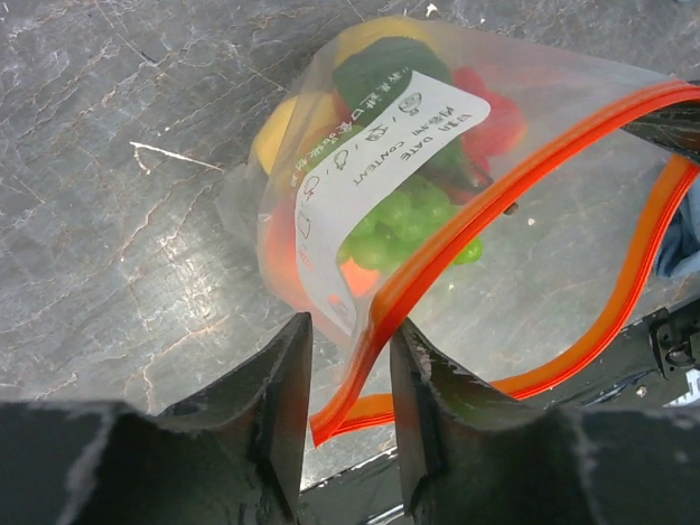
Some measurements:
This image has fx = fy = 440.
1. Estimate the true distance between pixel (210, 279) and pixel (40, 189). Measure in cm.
13.2cm
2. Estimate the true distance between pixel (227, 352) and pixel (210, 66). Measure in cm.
22.2cm
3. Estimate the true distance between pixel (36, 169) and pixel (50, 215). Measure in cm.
3.3cm
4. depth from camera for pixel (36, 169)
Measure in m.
0.308m
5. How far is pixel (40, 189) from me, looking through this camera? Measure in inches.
12.2in
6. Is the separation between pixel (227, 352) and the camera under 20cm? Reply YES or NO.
NO
